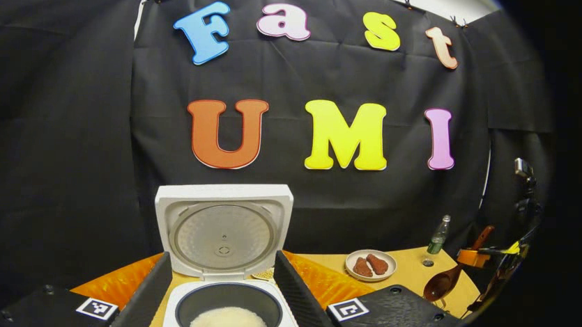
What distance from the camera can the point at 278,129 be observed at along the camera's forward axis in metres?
0.84

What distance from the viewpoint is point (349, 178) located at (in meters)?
0.87

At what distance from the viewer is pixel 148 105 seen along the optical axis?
2.489 feet

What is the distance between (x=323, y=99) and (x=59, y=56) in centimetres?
101.3

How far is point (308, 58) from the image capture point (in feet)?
2.67

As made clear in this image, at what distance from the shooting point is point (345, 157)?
2.853 feet

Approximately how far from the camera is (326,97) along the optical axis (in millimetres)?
845

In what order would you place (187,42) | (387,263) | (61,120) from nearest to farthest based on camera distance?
(61,120) → (387,263) → (187,42)

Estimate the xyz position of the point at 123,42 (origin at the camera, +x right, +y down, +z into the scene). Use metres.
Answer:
(-0.668, -0.604, 0.610)

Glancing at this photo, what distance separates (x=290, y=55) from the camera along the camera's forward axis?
2.654 feet

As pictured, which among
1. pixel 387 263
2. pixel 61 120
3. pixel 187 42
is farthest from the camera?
pixel 187 42

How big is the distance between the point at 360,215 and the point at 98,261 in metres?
1.08

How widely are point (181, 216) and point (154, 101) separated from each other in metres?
0.71

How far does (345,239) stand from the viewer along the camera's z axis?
885mm

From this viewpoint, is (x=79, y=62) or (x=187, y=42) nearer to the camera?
(x=79, y=62)

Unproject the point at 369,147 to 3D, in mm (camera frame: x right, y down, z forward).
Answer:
(323, -72, 869)

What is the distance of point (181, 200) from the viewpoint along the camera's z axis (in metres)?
0.30

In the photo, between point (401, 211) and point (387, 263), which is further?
point (401, 211)

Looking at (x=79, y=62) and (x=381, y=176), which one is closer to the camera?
(x=79, y=62)

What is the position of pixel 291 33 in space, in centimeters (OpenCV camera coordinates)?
(3.9, -61.5, 78.9)

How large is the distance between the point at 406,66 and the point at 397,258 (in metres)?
0.89

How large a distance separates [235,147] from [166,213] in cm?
55.7

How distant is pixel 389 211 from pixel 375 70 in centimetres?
66.8
